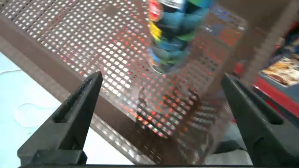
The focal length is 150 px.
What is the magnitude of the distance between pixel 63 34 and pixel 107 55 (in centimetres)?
10.4

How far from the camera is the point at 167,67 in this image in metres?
0.235

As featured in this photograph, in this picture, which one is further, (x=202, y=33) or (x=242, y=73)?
(x=202, y=33)

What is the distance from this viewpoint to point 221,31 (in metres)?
0.292

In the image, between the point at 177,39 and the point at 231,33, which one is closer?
the point at 177,39

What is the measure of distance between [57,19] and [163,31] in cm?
27.8

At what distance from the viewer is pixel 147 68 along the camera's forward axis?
0.287 m

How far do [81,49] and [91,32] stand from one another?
0.128 feet

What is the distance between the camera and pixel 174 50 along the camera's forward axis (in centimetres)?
17.2

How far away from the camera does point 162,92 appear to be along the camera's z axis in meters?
0.280

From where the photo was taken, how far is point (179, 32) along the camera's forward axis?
0.140 meters

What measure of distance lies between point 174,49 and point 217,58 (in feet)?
0.502

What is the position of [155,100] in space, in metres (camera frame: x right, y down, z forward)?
(0.011, 0.027, 0.278)

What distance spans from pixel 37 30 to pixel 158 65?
0.268 metres

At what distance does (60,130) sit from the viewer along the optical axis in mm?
73

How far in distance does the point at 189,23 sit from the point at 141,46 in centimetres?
17.6

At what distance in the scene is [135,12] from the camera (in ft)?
1.006

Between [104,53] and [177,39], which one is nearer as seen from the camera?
[177,39]

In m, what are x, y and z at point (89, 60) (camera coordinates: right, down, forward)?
(-0.116, -0.049, 0.296)

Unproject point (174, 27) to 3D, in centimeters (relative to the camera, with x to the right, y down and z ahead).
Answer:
(2.2, -5.2, 13.4)

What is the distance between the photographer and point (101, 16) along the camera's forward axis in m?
0.309
